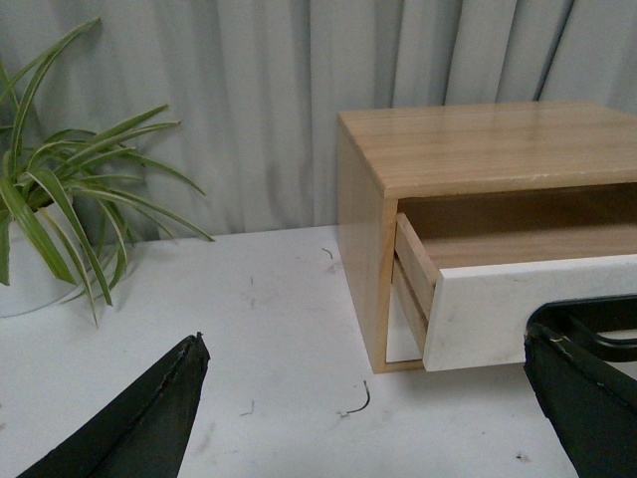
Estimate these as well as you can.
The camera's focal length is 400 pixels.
A string stretched from the point at (x=472, y=402) to the point at (x=193, y=176) would measure 47.7cm.
Relative to the camera, the point at (x=252, y=122) sits at a depth of 56.8cm.
Depth-wise, of the point at (x=472, y=402) and the point at (x=193, y=176), the nearer is the point at (x=472, y=402).
The estimated depth of the point at (x=112, y=14) from the camera is 47.5cm.
